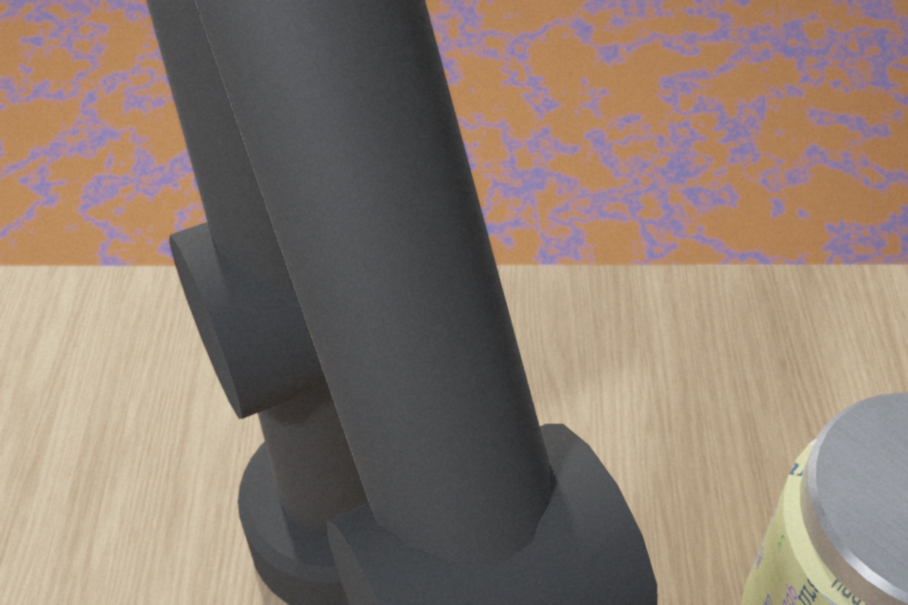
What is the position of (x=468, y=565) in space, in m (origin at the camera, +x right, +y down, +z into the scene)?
(0.003, 0.058, 0.245)

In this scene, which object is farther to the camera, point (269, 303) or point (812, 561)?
point (812, 561)

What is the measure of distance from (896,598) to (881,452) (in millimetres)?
47

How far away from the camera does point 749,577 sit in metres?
0.40

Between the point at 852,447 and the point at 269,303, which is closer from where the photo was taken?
the point at 269,303

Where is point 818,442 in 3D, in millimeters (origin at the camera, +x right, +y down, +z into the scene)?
(112, 43, 341)

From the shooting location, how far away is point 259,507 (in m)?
0.40

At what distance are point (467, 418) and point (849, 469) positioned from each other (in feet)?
0.51

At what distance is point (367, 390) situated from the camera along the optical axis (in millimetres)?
231

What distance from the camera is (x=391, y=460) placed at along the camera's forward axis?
0.24 meters

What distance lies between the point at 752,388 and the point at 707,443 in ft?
0.12

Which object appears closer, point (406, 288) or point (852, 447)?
point (406, 288)

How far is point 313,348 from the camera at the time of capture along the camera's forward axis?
302mm

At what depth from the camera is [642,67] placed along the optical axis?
2056mm

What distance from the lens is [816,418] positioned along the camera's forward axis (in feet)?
1.52

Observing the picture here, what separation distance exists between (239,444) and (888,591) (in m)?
0.26

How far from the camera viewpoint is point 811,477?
33.3 cm

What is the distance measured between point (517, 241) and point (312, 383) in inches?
57.64

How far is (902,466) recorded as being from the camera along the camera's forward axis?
334 mm

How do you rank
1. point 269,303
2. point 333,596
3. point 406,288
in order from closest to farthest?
point 406,288 < point 269,303 < point 333,596

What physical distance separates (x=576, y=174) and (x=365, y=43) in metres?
1.69

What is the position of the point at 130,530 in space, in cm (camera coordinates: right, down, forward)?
(-12.7, 9.0, 43.4)

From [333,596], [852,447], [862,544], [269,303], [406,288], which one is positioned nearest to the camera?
[406,288]
